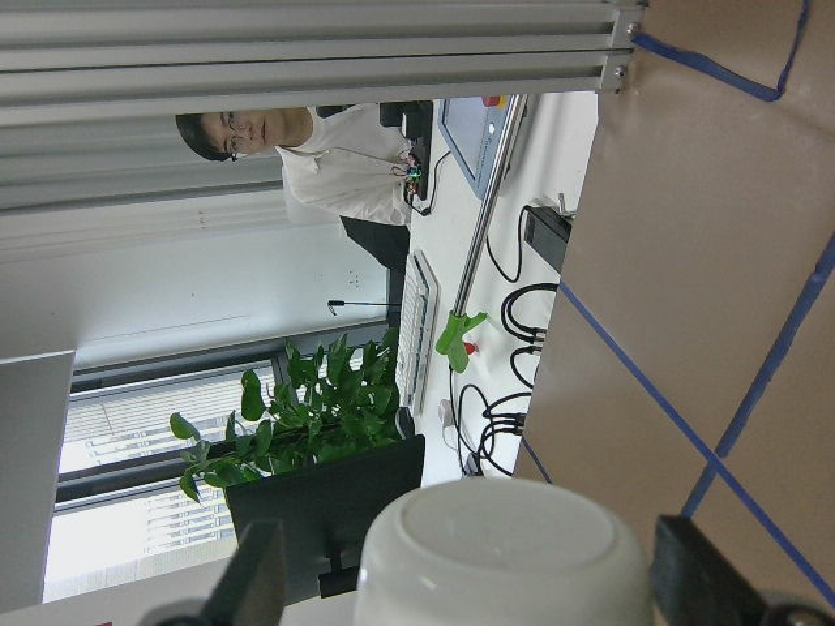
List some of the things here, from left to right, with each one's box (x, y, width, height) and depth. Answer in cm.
black computer monitor: [226, 436, 199, 168], 99.7 cm
white keyboard: [395, 250, 43, 165], 127.4 cm
metal rod: [453, 94, 74, 222], 73.8 cm
black power adapter: [464, 453, 20, 24], 115.8 cm
black power adapter: [523, 206, 48, 67], 71.6 cm

